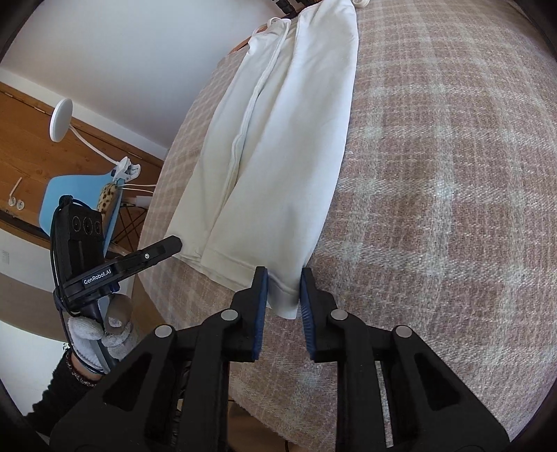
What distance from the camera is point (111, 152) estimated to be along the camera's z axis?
110.4cm

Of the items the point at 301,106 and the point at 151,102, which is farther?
the point at 151,102

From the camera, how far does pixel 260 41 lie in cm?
26.9

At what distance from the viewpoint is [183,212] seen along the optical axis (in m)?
0.22

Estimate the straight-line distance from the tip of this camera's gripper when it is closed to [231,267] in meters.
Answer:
0.04

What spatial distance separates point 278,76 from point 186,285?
24.1cm

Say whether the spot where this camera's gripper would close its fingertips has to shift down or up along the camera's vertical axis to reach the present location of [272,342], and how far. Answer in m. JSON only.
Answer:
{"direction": "down", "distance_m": 0.040}

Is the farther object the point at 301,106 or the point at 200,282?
the point at 200,282

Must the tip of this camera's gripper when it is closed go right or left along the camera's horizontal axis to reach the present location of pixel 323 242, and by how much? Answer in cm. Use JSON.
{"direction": "right", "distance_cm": 2.3}

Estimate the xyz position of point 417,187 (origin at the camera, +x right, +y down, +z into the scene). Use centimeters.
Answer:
(6.8, -1.6, 8.9)

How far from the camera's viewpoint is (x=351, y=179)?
11.3 centimetres

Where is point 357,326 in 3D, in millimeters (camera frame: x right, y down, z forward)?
(27, 38, 65)

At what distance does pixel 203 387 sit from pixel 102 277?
0.17m

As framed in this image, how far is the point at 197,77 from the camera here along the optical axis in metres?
0.63

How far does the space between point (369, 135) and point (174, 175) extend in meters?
0.30

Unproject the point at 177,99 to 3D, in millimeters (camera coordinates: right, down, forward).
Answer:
(-469, -550, 794)

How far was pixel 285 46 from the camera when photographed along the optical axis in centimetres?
22.1

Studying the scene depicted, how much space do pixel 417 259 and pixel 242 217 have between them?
112mm

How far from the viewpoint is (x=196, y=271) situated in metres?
0.19

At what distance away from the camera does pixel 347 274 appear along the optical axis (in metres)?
0.10

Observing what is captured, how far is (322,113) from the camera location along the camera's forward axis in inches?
5.43

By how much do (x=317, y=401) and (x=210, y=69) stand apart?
832mm

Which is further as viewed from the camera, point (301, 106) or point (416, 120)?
point (301, 106)

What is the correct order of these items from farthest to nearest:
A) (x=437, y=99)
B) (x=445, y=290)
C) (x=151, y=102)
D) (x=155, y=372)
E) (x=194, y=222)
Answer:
1. (x=151, y=102)
2. (x=194, y=222)
3. (x=437, y=99)
4. (x=445, y=290)
5. (x=155, y=372)

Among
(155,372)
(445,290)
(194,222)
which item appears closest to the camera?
(155,372)

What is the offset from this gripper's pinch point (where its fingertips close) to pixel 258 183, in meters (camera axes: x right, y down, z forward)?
(-0.016, -0.062, 0.020)

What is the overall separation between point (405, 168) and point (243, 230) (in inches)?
4.20
